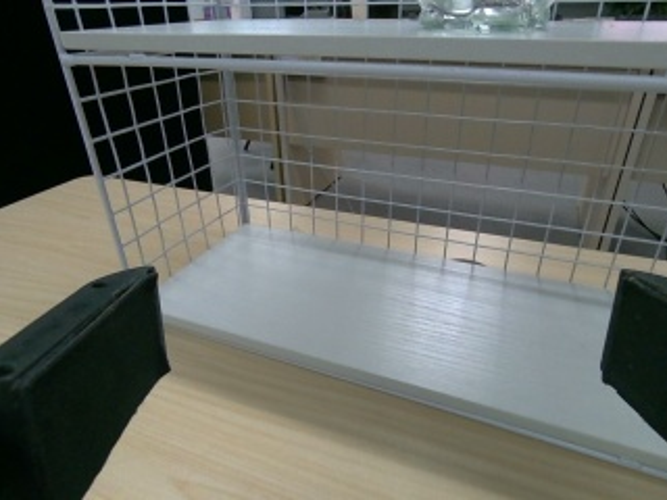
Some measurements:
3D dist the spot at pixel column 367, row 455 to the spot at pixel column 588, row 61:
21.2 cm
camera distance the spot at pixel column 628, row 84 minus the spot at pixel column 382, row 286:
-20.6 cm
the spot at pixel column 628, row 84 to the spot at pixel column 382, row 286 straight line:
23.4 cm
